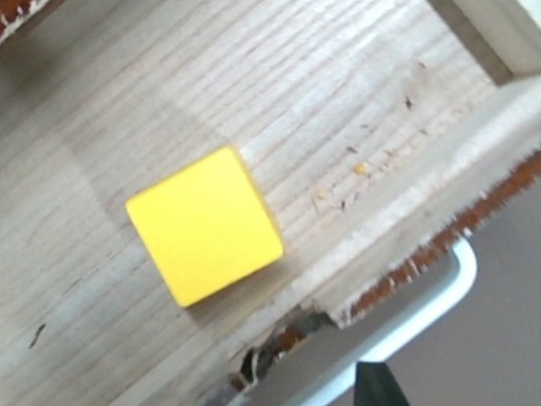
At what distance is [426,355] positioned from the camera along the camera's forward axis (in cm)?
42.2

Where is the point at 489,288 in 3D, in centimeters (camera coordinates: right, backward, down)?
(14.1, -41.8, 5.4)

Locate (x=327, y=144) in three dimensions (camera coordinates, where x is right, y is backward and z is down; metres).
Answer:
(0.027, -0.293, -0.028)

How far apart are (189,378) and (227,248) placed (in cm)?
5.8

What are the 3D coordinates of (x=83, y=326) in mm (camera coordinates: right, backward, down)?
(-92, -302, 60)

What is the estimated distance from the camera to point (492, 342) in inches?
16.57

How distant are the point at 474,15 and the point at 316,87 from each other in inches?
3.01

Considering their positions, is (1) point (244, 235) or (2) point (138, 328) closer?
(1) point (244, 235)

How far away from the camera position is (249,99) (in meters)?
0.289

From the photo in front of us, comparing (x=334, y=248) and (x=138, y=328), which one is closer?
(x=334, y=248)

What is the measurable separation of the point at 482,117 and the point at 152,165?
150 mm

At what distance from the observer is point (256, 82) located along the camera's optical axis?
0.945 feet

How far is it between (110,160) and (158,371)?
10.2cm

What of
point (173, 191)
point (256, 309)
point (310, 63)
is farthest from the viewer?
point (310, 63)

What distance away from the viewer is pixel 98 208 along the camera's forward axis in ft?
0.965

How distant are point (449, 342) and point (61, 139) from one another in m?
0.281

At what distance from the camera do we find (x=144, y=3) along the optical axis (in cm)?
28.1

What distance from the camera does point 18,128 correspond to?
287mm

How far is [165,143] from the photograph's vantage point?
0.954 feet

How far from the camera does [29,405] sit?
306 millimetres

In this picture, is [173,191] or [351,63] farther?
[351,63]

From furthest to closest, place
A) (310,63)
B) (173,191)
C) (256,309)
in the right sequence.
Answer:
(310,63) → (256,309) → (173,191)

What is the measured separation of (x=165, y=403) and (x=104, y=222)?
0.089m
